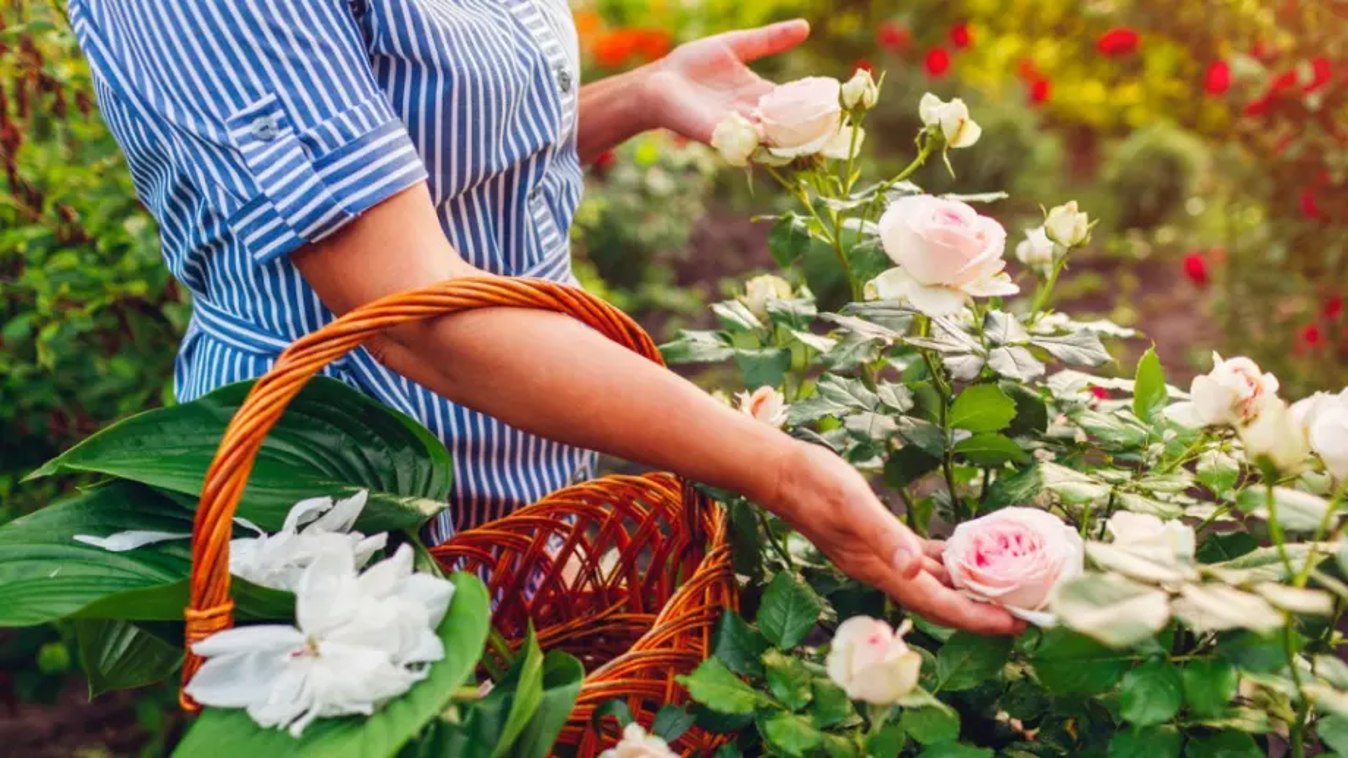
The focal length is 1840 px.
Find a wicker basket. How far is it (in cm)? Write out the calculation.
Position in the image: (534, 556)
Edge pixels: (248, 398), (714, 622)
Size in the image = √((714 − 248)² + (622 − 398)²) = 517 px
Physical size ≈ 34.6 cm
Depth = focal length × physical size ÷ size in the image = 1840 × 34.6 ÷ 517 = 123.1 cm
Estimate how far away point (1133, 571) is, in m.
0.93
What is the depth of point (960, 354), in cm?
115.4
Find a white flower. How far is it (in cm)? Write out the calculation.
Position in the image: (330, 645)
Edge pixels: (198, 701), (450, 593)
Size in the image = √((450 − 198)² + (701 − 593)²) = 274 px
Physical size ≈ 14.2 cm
Depth = focal length × physical size ÷ size in the image = 1840 × 14.2 ÷ 274 = 95.4 cm
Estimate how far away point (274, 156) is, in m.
1.05
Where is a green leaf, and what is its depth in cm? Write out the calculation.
Position in the image: (287, 456)
Edge pixels: (41, 468), (449, 465)
Size in the image = √((449 − 41)² + (468 − 465)²) = 408 px
Physical size ≈ 24.8 cm
Depth = focal length × physical size ÷ size in the image = 1840 × 24.8 ÷ 408 = 111.8 cm
